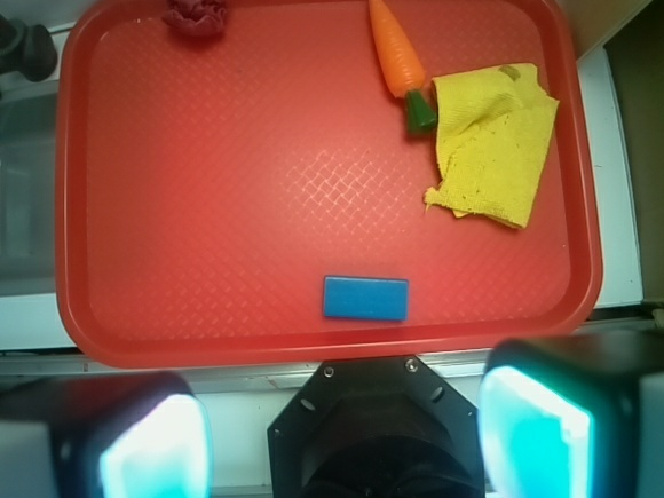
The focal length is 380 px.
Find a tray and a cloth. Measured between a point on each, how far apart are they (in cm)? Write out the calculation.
Tray: at (69, 211), depth ≈ 27.8 cm
Cloth: at (492, 148), depth ≈ 27.9 cm
Offset in the image plane ≈ 32.6 cm
Depth offset = 27.9 − 27.8 = 0.1 cm
Total distance = √(offset in the image plane² + depth offset²) = √(32.6² + 0.1²) = 32.6 cm
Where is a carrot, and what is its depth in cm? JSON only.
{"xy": [397, 50], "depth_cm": 27.7}
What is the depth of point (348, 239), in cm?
28.8
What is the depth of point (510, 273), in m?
0.288
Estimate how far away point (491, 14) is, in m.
0.300
